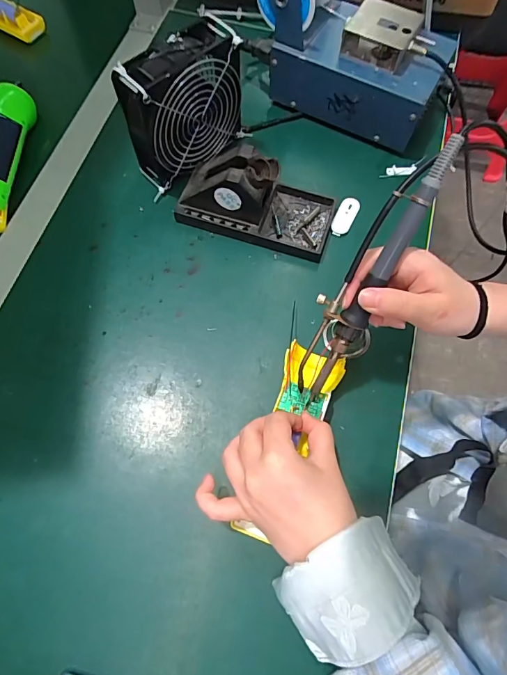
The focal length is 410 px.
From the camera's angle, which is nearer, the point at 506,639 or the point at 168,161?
the point at 506,639

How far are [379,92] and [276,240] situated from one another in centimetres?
18.8

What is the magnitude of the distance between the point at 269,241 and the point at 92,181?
220 mm

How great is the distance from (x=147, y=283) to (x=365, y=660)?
34.4 centimetres

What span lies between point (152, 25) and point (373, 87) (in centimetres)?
33.6

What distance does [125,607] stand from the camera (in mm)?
313

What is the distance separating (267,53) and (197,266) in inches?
10.50

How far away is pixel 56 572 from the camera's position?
0.32 m

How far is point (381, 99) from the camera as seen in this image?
43.2cm

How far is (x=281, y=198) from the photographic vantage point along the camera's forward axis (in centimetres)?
44.7

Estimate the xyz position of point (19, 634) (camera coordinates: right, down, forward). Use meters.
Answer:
(-0.175, 0.222, 0.306)

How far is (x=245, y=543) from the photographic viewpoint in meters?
0.33

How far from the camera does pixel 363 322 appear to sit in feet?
0.97

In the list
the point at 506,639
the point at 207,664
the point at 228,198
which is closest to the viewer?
the point at 506,639

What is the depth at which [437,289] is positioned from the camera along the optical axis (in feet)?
0.94

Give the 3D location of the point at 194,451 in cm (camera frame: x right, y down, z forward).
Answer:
(-5.1, 9.8, 35.3)

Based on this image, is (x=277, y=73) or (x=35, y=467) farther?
(x=277, y=73)

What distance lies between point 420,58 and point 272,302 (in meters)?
0.30

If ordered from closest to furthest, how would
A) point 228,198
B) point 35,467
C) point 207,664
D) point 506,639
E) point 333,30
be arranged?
1. point 506,639
2. point 207,664
3. point 35,467
4. point 228,198
5. point 333,30

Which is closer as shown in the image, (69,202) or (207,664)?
(207,664)

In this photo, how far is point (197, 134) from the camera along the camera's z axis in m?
0.42

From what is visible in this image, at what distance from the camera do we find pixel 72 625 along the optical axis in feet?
1.01

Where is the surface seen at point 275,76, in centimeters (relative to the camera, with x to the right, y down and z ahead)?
(2.5, -30.3, 47.4)
